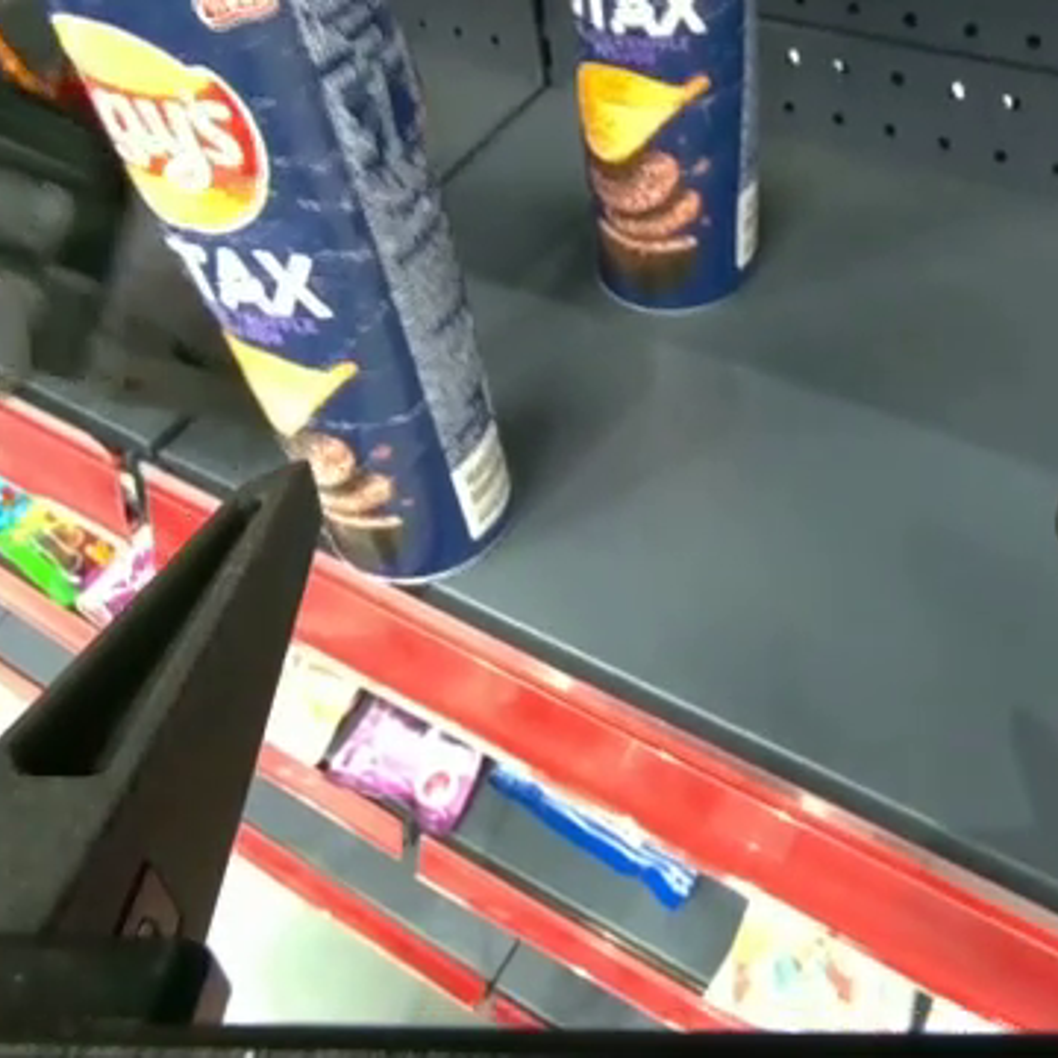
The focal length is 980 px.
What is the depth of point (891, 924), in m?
0.263
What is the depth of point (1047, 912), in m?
0.240
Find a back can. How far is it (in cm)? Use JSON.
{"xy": [257, 104], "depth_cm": 18.2}
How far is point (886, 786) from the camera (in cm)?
26.4
